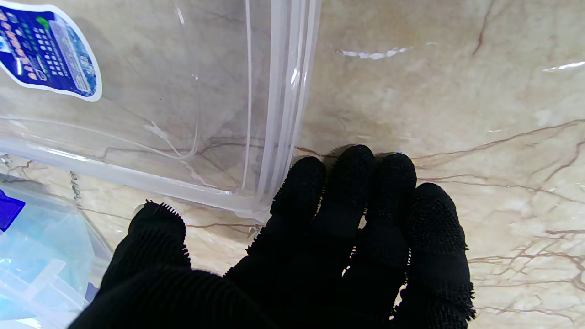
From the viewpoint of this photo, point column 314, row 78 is 9.4 centimetres away.
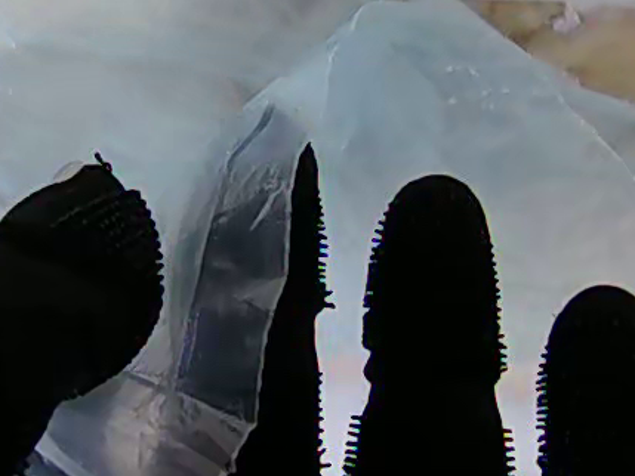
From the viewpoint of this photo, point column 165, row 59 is 14.5 centimetres away.
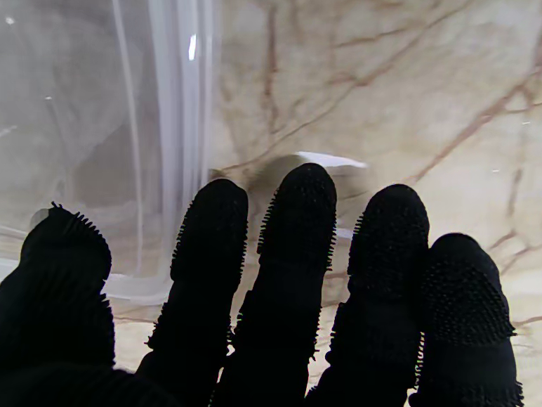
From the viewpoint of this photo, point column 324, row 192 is 11.3 centimetres away.
